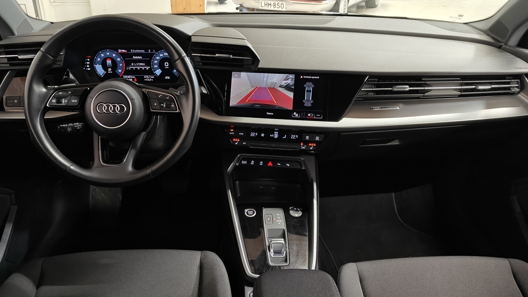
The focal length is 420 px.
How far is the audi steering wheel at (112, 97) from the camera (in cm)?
93.3
